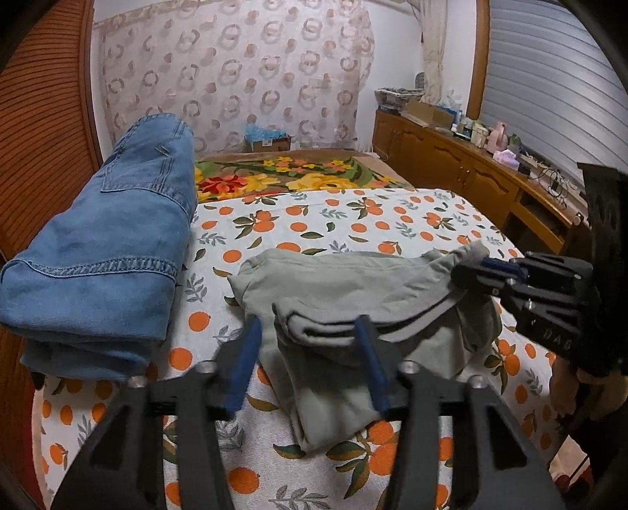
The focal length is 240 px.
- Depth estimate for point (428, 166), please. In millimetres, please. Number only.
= 1431
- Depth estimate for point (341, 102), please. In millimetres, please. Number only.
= 1647
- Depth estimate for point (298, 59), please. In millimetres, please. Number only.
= 1353
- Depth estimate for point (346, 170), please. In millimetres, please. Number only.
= 1121
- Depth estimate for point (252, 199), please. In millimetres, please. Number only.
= 331
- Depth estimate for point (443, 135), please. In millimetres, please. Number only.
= 1256
